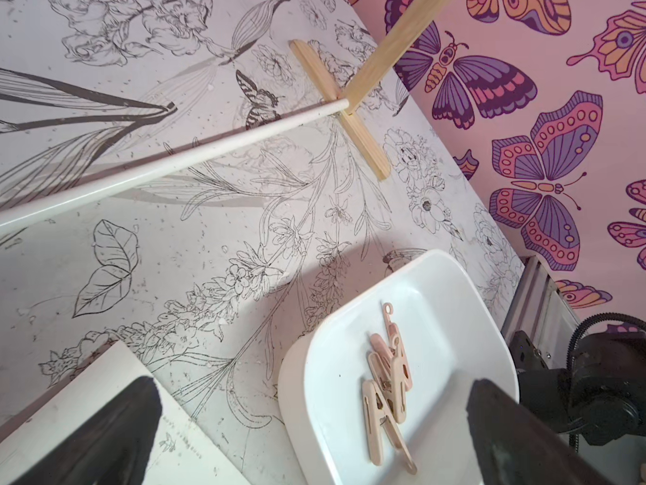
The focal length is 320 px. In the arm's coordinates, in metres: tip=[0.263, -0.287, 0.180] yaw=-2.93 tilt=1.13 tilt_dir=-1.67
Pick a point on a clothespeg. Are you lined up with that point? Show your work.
Clothespeg: pixel (377, 410)
Going straight down, the gripper lands at: (180, 419)
Offset right in the picture: about 0.161 m
Offset up in the picture: about 0.007 m
Picture right, in the arm's axes = (cos(yaw), sin(yaw)) = (cos(-2.93), sin(-2.93)) = (-0.978, -0.210)
Picture up, in the arm's axes = (-sin(yaw), cos(yaw)) = (0.210, -0.978)
Move = offset right * picture right + offset up * picture up = 0.161 * (-0.978, -0.210) + 0.007 * (0.210, -0.978) = (-0.156, -0.041) m
Goal = tip + move = (0.263, -0.287) + (-0.156, -0.041) = (0.107, -0.328) m
Length of the move = sqrt((-0.156)^2 + (-0.041)^2) = 0.161 m
Lined up (within 0.02 m)? 0.161 >= 0.02, so no
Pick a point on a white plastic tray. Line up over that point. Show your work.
White plastic tray: pixel (457, 350)
Going straight down, the gripper lands at: (180, 419)
Offset right in the picture: about 0.294 m
Offset up in the picture: about 0.067 m
Picture right, in the arm's axes = (cos(yaw), sin(yaw)) = (cos(-2.93), sin(-2.93)) = (-0.978, -0.210)
Picture up, in the arm's axes = (-sin(yaw), cos(yaw)) = (0.210, -0.978)
Move = offset right * picture right + offset up * picture up = 0.294 * (-0.978, -0.210) + 0.067 * (0.210, -0.978) = (-0.273, -0.127) m
Goal = tip + move = (0.263, -0.287) + (-0.273, -0.127) = (-0.010, -0.414) m
Length of the move = sqrt((-0.273)^2 + (-0.127)^2) = 0.301 m
Lined up before moving (within 0.02 m)? 0.301 >= 0.02, so no
